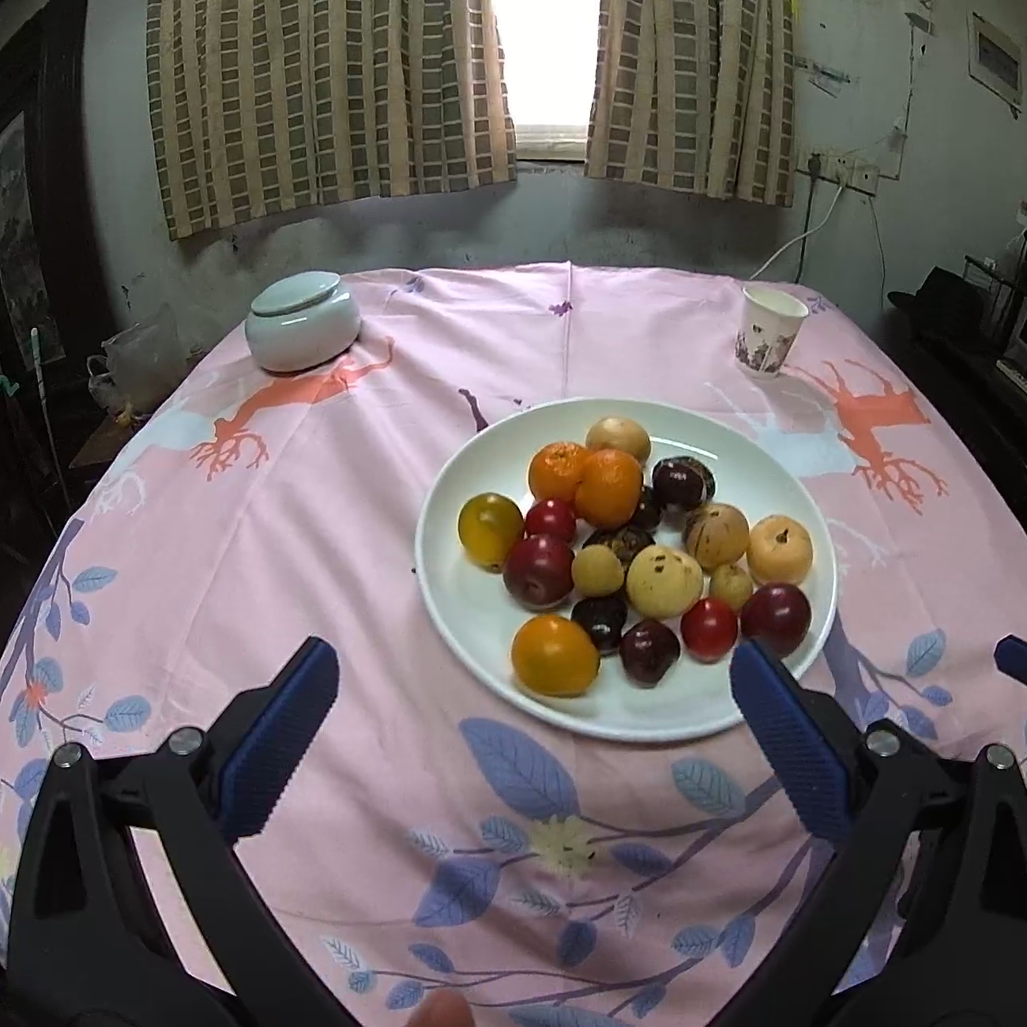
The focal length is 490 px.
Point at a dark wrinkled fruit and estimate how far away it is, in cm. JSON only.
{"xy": [600, 615], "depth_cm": 24.0}
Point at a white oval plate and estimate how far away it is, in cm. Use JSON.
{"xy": [473, 611], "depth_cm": 26.3}
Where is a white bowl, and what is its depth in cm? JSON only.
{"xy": [306, 318], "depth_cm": 44.7}
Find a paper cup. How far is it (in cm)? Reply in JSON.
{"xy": [776, 315], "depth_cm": 40.0}
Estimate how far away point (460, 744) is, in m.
0.22
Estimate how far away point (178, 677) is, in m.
0.23
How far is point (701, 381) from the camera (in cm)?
45.0
